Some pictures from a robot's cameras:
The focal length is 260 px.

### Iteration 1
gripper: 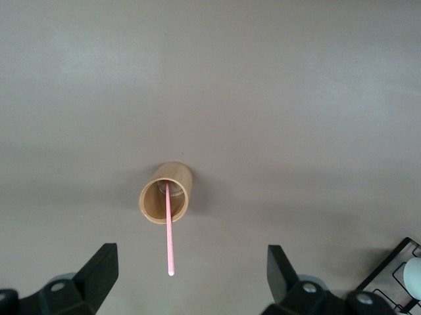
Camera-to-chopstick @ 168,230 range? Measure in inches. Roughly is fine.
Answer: 16

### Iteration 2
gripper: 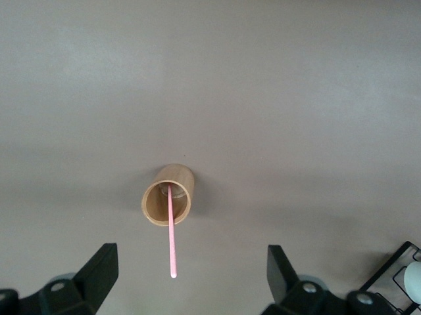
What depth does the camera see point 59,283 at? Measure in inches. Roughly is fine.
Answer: 4

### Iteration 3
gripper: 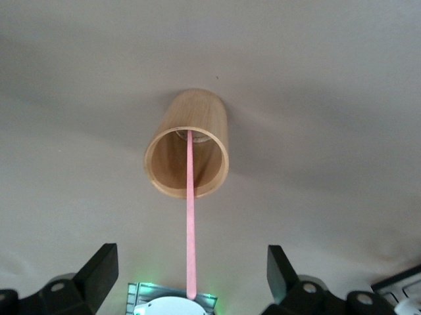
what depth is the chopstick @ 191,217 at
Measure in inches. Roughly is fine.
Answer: 10
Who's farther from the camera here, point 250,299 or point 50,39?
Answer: point 250,299
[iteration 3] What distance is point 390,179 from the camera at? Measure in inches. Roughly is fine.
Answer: 15

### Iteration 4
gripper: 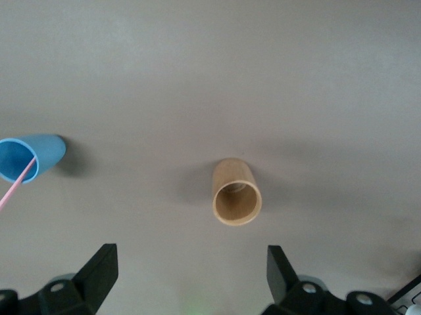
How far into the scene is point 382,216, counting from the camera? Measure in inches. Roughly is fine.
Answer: 22
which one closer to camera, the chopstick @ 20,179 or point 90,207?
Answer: chopstick @ 20,179
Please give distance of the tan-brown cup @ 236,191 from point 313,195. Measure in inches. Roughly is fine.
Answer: 7
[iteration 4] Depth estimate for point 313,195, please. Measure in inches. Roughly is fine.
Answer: 21
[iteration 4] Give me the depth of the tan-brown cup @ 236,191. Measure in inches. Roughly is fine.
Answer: 21
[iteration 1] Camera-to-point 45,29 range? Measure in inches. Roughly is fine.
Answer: 19
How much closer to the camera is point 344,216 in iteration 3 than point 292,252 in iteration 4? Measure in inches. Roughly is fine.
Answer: 6
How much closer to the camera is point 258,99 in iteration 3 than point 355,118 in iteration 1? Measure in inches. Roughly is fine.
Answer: 7
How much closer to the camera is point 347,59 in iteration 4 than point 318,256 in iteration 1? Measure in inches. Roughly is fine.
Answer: 5
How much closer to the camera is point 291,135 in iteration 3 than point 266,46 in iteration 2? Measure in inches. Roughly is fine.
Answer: 5
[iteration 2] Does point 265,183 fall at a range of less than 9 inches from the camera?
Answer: nope
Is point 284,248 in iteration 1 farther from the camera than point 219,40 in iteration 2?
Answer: yep
